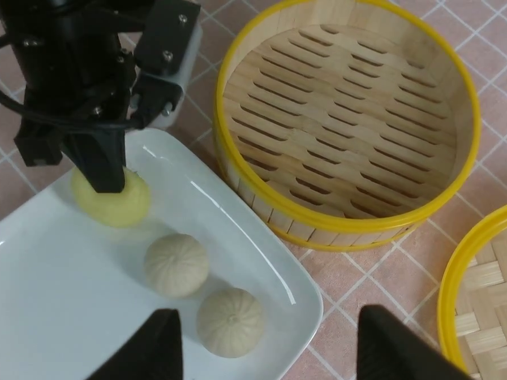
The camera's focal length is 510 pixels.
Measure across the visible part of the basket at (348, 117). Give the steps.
True span ≈ 22.1 cm
Edges: (214, 125), (479, 125)
Apparent span = 479 - 214 = 265 px
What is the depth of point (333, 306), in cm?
43.3
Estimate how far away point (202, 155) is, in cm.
47.8
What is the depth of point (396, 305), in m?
0.438
